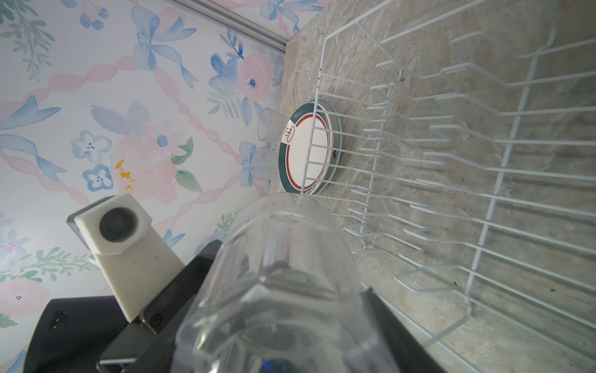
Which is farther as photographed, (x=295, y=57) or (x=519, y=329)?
(x=295, y=57)

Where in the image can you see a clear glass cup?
(281, 278)

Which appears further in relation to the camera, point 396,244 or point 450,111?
point 396,244

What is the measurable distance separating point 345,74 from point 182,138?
1.507 feet

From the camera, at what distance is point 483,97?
23.9 cm

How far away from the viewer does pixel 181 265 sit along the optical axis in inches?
7.25

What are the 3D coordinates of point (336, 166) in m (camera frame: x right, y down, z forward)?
(0.096, -0.033, 0.369)

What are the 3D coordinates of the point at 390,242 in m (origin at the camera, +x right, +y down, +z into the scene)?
(0.168, 0.081, 0.323)

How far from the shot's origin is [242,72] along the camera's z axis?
678 millimetres

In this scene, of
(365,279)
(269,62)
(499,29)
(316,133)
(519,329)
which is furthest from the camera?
(269,62)

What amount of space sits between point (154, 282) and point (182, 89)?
0.57 m

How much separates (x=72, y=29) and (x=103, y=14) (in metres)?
0.07

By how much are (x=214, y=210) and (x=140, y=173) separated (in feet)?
0.72

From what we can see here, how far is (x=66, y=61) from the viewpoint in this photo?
1.556ft

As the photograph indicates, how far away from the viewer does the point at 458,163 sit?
10.05 inches

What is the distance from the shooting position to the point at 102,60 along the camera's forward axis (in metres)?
0.51

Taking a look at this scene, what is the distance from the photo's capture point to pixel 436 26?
289 millimetres

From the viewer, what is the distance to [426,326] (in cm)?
27.1
